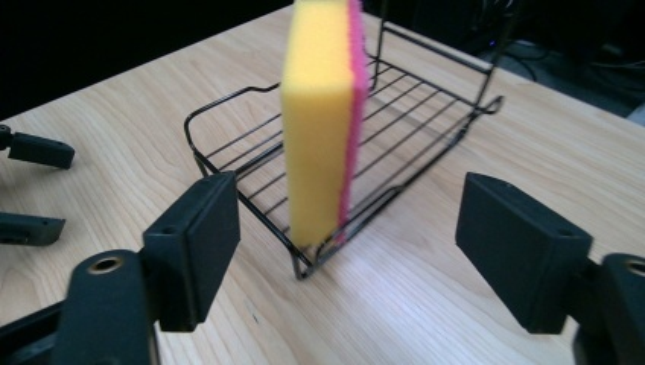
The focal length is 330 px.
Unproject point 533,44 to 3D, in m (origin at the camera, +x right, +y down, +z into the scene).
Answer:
(1.040, -0.677, 1.615)

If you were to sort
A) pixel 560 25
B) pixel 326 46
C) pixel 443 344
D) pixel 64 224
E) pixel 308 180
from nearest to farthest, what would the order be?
pixel 326 46
pixel 308 180
pixel 443 344
pixel 64 224
pixel 560 25

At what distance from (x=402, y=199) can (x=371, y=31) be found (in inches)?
10.66

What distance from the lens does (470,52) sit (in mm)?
1502

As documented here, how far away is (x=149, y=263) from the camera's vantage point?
68 millimetres

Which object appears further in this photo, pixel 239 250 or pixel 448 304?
pixel 239 250

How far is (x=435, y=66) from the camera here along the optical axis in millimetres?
368

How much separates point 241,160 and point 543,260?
24.8cm

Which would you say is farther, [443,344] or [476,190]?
[443,344]

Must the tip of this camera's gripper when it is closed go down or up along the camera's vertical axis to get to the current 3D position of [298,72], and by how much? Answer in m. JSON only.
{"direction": "up", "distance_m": 0.043}

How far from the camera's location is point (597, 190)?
0.820 feet

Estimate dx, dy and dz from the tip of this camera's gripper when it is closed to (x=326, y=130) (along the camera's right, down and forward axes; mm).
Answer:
(-7, -25, 6)

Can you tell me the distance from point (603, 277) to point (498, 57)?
21.3 cm

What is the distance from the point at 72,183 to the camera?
27.7 centimetres

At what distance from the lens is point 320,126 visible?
0.385ft

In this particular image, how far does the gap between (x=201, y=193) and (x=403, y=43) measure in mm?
386

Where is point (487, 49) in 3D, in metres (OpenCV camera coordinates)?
(0.797, -0.640, 1.581)

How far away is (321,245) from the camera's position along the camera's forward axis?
16.6 cm

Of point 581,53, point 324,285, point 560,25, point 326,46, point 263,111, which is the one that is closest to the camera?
point 326,46

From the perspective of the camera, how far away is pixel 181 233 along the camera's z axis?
6.7 centimetres

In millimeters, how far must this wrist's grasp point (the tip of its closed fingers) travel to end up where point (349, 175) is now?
30

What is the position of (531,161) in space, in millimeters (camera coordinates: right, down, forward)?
(173, -17, 271)

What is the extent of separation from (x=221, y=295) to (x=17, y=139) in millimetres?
206

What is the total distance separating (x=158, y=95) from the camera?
352 millimetres

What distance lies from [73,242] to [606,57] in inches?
81.32

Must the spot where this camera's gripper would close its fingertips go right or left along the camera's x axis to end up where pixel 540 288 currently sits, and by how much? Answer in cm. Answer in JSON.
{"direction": "right", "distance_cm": 3.8}

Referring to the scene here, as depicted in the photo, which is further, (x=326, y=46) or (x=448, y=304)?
(x=448, y=304)
